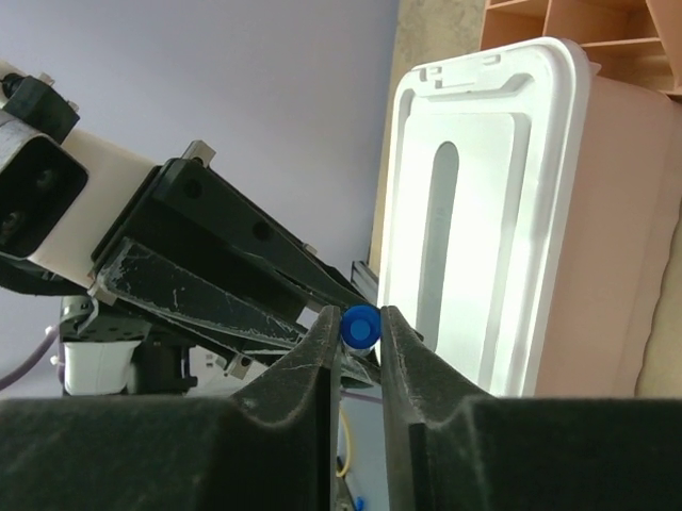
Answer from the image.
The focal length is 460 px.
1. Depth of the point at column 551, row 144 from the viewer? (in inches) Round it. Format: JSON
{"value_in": 9}
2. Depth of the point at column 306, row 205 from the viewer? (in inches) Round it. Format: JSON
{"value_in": 35}
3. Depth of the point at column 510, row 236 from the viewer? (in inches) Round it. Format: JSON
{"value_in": 11}
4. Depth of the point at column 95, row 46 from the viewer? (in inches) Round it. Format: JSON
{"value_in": 28}
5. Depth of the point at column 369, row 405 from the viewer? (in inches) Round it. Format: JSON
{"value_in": 32}
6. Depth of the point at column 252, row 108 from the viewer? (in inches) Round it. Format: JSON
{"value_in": 32}
